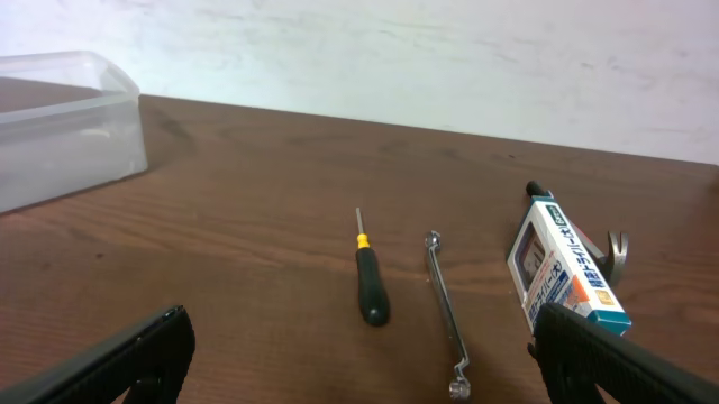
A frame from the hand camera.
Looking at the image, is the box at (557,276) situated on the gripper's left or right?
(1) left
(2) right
(2)
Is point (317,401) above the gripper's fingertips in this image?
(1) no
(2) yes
(1)
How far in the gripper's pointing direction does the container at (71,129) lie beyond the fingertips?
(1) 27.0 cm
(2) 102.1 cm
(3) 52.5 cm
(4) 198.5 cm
(1)
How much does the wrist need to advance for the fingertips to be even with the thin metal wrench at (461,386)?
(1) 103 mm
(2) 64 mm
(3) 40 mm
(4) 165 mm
(1)
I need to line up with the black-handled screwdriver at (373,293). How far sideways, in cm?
Right by 1.3 cm
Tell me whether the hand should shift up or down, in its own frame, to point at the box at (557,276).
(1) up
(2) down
(2)
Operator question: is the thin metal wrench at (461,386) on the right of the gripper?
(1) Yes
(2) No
(1)
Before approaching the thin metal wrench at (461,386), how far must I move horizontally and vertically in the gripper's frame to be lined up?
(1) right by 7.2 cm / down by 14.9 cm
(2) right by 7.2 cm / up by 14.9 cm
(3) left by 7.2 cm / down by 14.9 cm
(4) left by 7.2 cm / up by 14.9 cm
(1)
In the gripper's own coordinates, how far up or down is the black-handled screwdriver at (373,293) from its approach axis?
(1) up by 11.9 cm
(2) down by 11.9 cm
(2)
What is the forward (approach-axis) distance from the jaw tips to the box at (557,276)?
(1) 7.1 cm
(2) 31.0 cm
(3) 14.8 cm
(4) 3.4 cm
(3)
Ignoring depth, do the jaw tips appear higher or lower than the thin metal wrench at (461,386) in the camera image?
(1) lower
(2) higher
(2)
